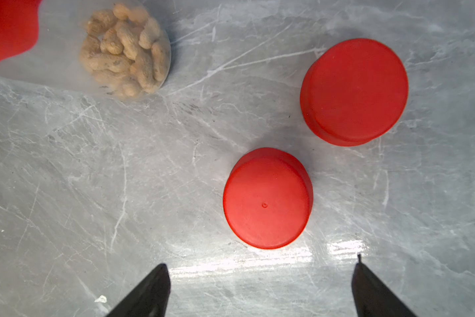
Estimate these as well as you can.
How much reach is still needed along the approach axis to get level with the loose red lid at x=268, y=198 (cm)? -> 7 cm
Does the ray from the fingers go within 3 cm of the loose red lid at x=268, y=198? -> yes
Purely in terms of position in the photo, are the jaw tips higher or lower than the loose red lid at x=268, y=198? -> lower
